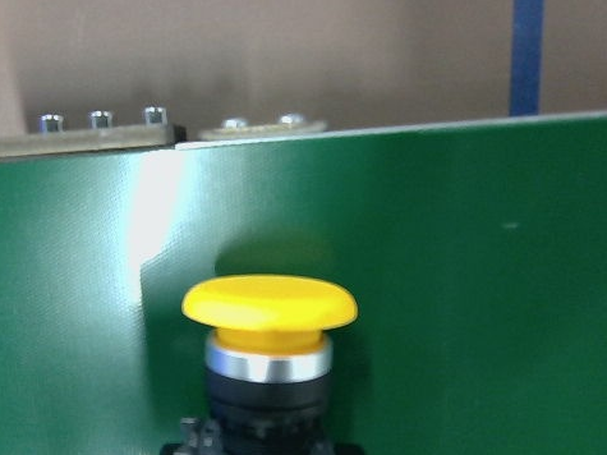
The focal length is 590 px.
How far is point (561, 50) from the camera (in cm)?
20.1
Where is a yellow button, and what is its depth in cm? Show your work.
Location: (262, 313)
Opposite edges: (185, 314), (357, 314)
Size in pixels = 357 − 185 = 172 px
Real size ≈ 4.1 cm
Distance from the camera = focal length × real size / size in pixels = 590 × 4.1 / 172 = 14.1 cm
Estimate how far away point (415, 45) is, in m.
0.205
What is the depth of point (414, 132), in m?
0.147
